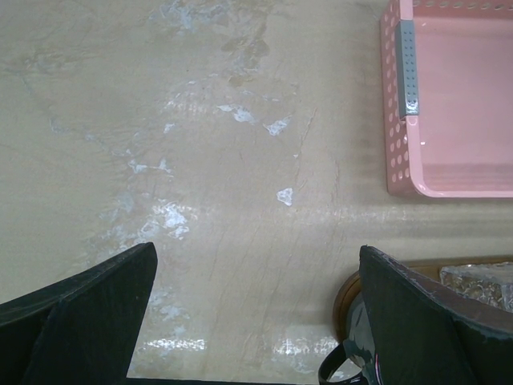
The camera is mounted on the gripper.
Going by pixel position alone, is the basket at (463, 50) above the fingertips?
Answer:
Yes.
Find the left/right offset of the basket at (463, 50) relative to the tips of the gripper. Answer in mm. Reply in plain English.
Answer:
About 211 millimetres right, I think.
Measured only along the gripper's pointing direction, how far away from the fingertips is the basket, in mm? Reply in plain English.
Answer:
About 280 millimetres, forward only.
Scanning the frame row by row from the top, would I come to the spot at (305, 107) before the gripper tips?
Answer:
Yes.
